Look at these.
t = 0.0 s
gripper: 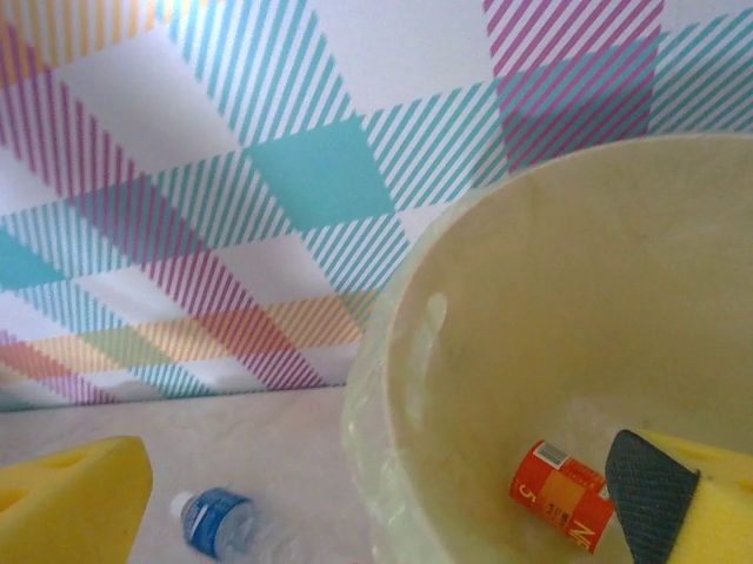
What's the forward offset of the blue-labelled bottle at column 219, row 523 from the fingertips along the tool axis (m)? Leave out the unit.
0.23
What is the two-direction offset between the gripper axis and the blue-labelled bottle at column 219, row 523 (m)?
left 0.15, then down 0.34
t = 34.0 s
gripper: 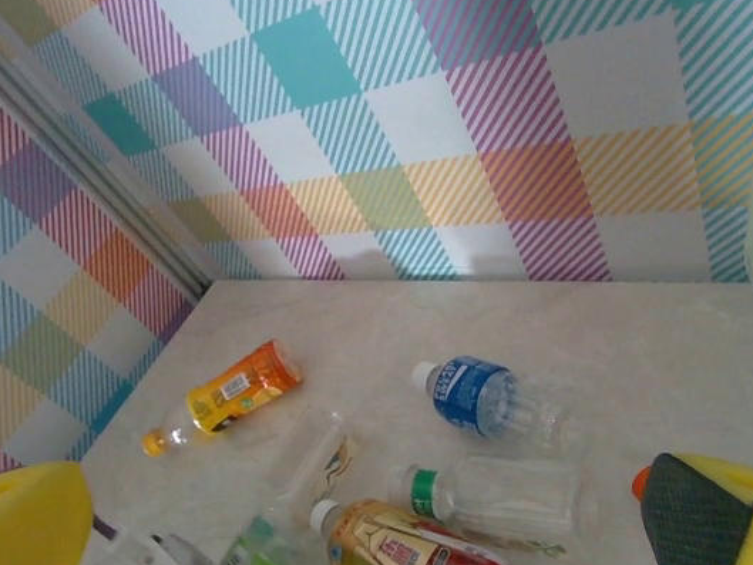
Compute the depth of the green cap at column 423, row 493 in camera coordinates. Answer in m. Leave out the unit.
0.44
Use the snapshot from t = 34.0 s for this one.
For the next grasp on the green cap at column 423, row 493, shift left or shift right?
right
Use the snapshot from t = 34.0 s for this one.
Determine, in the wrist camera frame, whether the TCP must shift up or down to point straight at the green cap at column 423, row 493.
down
